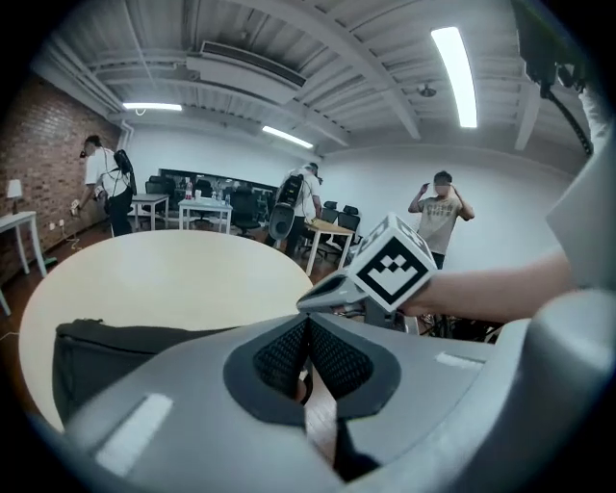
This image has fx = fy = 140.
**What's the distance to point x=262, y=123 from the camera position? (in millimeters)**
Approx. 3164 mm

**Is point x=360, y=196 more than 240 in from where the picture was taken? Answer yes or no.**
No

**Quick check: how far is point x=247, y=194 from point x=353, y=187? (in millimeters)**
Approx. 2368 mm

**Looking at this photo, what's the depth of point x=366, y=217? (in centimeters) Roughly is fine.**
Approx. 297 cm

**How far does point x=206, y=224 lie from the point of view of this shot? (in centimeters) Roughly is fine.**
Approx. 342 cm

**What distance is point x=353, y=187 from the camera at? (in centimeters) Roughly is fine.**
Approx. 320 cm

